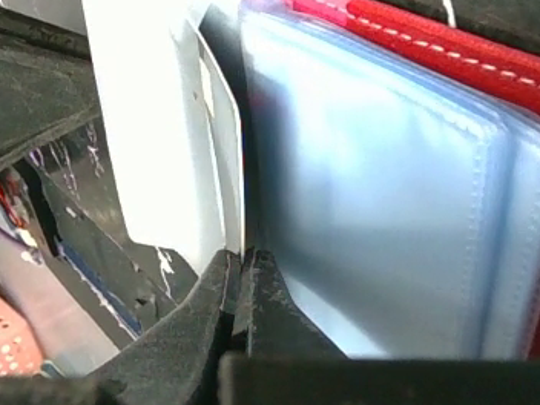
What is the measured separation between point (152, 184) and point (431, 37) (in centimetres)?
9.8

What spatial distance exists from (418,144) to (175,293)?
0.620 ft

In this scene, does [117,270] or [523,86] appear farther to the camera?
[117,270]

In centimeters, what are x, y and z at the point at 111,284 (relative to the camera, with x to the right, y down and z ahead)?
(-8.7, 4.5, 36.5)

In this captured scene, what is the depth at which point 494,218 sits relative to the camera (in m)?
0.096

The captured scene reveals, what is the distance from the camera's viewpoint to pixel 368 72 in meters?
0.106

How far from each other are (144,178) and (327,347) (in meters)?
0.105

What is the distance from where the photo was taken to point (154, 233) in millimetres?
193

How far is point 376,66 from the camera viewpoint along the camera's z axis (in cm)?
10.5

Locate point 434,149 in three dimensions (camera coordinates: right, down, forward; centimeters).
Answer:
(2.5, -0.8, 10.0)

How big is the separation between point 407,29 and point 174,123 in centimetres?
6.9

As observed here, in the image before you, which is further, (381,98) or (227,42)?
(227,42)

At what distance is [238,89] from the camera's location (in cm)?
13.5

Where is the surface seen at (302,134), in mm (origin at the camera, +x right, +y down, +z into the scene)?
(6, -13, 125)

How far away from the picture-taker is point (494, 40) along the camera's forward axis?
9.6 cm

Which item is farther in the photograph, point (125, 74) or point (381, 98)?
point (125, 74)

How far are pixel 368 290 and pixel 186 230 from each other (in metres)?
0.064

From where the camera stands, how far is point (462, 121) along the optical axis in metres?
0.094

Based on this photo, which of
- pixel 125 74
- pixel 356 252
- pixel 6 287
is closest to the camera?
pixel 356 252

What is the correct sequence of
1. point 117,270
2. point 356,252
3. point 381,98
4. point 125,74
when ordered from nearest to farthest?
point 381,98
point 356,252
point 125,74
point 117,270

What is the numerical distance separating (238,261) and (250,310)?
0.032 metres

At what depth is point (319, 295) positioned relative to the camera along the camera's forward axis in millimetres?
141

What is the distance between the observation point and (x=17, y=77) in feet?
0.614
